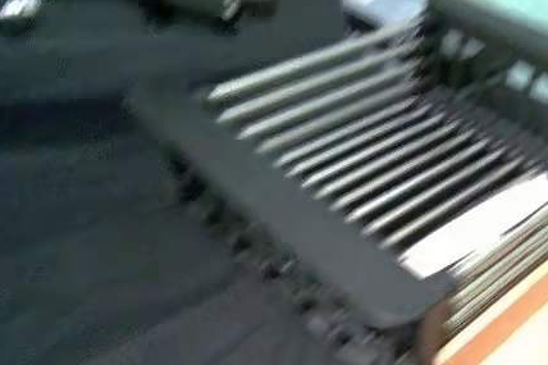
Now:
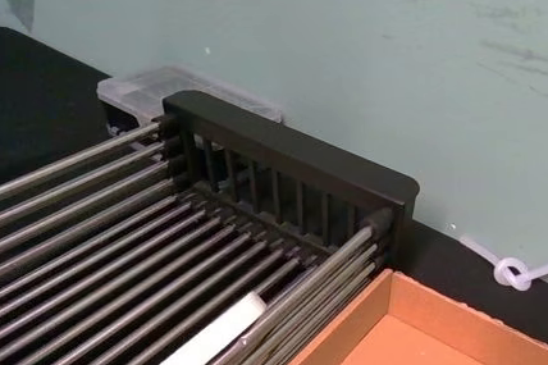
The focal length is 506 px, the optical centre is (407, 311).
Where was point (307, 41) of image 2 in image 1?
out of view
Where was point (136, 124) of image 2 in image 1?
[380, 28]
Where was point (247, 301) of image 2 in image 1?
[542, 180]
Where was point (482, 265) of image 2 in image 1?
out of view
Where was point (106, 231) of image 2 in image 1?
[358, 121]
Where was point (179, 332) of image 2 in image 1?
[430, 218]
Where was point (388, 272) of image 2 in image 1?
out of view
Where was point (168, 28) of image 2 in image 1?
out of view
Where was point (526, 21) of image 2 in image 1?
out of view
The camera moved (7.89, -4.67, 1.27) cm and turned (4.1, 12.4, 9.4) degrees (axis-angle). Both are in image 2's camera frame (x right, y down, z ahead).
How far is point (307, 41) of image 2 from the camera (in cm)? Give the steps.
Same point in image 1: out of view, so can't triangulate
Depth by eye ≈ 40.8 cm
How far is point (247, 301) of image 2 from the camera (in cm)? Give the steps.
Same point in image 1: (542, 180)
Lens distortion: small
Corrected for the turn = (542, 180) rotated by (-4.1, -12.4, -9.4) degrees = (410, 211)
Shift in x = 410 - 247 = 163 px
Pixels from centre = 410 - 407 = 3 px
Depth = (focal length * move right - pixels from centre * move ahead) / shift = (506 * 7.89 - 3 * 1.27) / 163 = (3992.34 - 3.81) / 163 = 3988.53 / 163 = 24.5 cm
